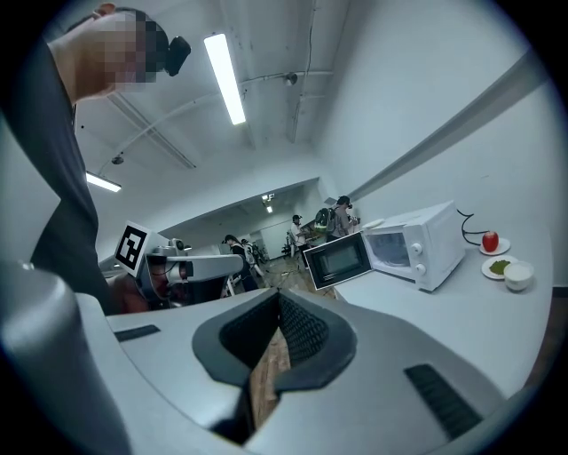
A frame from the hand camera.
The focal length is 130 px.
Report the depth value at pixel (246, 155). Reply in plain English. Pixel (246, 155) sits 279.0 cm from the camera.
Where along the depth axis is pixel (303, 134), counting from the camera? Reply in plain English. Looking through the camera, pixel (303, 134) is about 264.9 cm away.
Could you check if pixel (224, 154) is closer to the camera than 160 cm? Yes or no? no
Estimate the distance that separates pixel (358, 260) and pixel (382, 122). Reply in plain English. Pixel (358, 260) and pixel (382, 122) are 154.3 cm apart.
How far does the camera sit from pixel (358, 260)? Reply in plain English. Pixel (358, 260) has a depth from the camera of 72.3 cm.
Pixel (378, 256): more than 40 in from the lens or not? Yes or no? no
